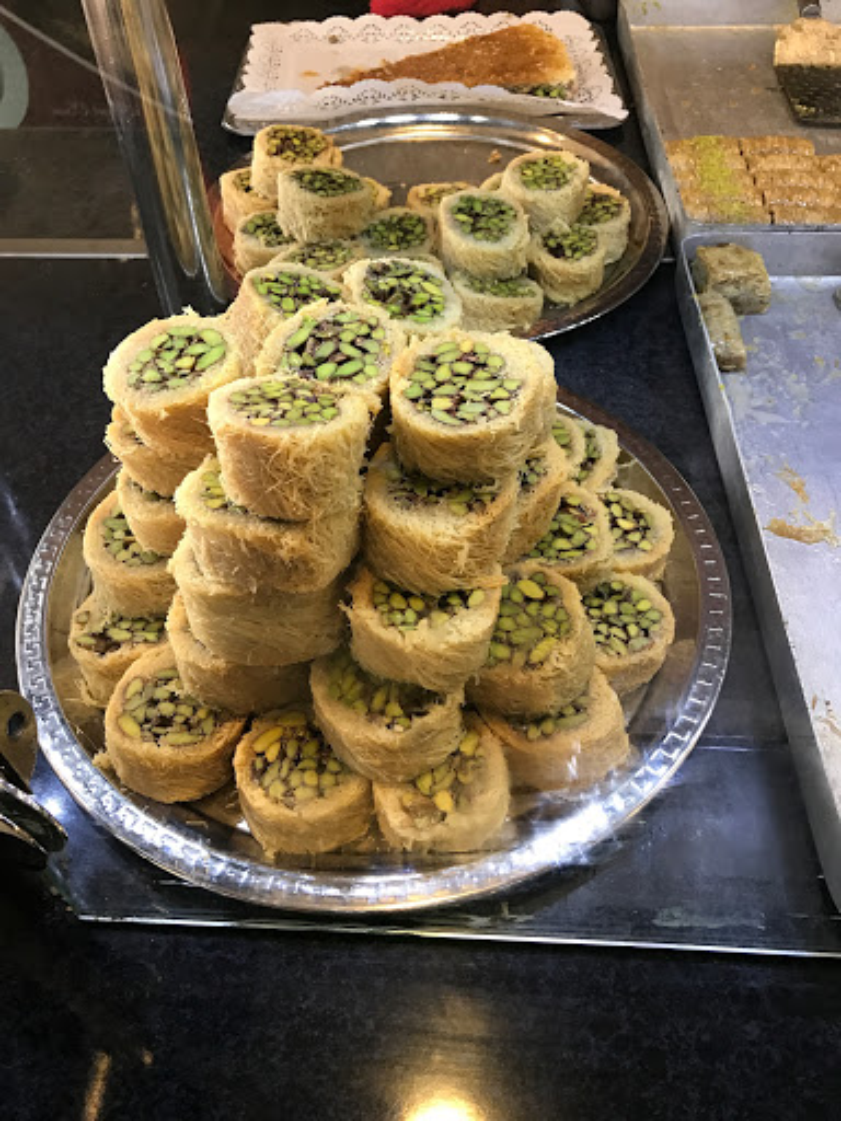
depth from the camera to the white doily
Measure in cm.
139.1
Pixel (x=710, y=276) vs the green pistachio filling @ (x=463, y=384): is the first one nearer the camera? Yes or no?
no
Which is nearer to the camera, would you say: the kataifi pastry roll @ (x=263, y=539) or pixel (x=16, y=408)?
kataifi pastry roll @ (x=263, y=539)
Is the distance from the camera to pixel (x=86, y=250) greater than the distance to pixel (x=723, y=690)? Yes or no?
yes
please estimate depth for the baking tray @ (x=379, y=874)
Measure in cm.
73.1
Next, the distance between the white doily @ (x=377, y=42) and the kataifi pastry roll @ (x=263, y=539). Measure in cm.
87.9
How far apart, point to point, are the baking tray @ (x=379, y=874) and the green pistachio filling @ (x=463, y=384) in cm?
23.5
